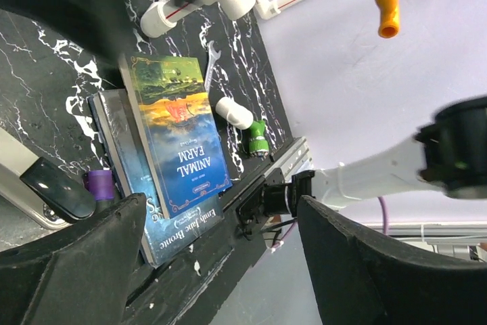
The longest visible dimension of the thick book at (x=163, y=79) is 205 mm.
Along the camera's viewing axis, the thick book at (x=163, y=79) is 391 mm out.
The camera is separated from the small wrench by 537 mm.
